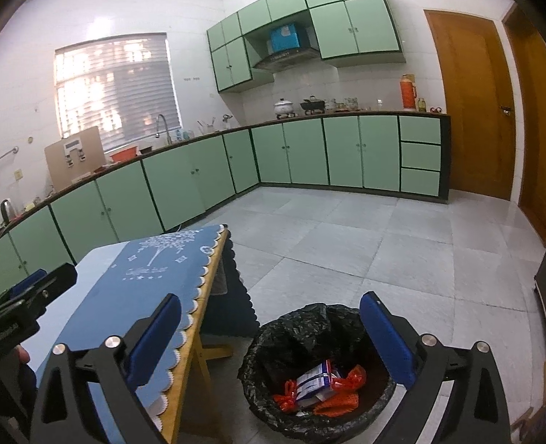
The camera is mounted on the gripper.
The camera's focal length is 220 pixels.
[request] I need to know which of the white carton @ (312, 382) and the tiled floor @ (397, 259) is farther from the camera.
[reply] The tiled floor.
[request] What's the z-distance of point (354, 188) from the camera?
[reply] 208.4 centimetres.
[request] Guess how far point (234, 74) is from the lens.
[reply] 239.1 centimetres.
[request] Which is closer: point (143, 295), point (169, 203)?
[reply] Point (143, 295).
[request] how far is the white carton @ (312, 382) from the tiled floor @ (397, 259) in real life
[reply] 91.6 centimetres.
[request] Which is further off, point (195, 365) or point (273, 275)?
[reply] Point (273, 275).
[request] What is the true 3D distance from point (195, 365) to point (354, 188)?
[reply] 204.4 centimetres.
